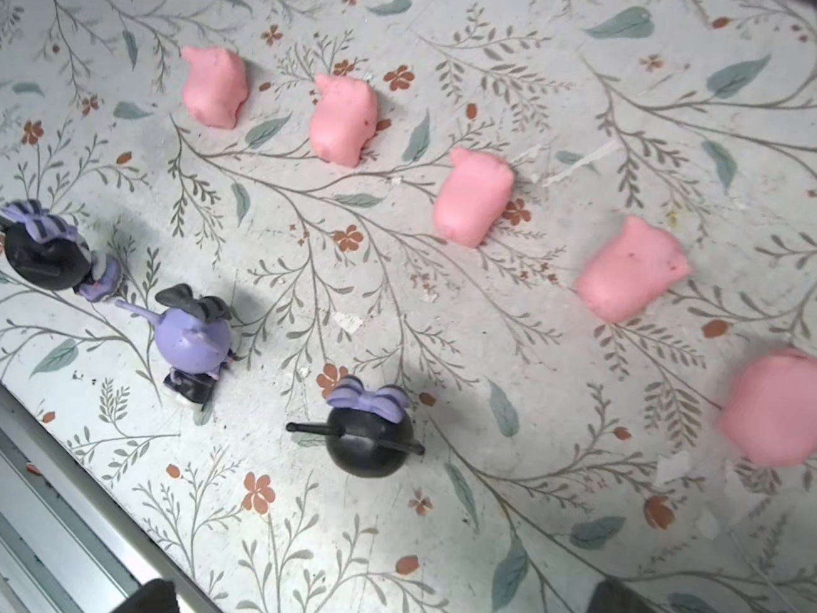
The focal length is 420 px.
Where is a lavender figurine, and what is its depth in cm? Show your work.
Pixel: (190, 327)
Edge pixels: (159, 352), (228, 309)
Size in the image = √((228 - 159)² + (352 - 309)²) = 81 px
Actual size ≈ 3.7 cm
Distance from the camera = focal length × actual size / size in the image = 420 × 3.7 / 81 = 19.2 cm
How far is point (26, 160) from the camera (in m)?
0.288
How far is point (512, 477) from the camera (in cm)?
19.1
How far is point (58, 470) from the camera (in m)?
0.236
